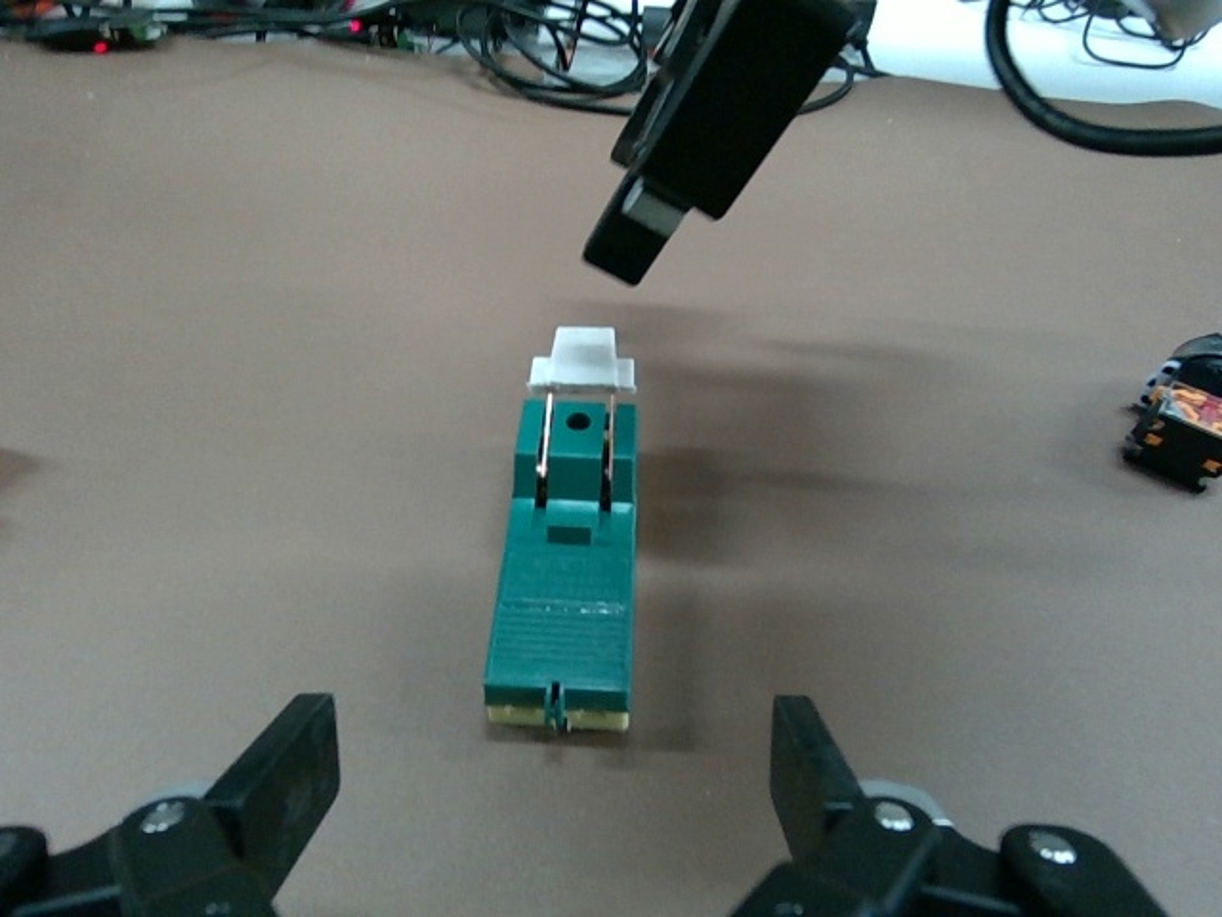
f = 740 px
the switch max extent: 6in
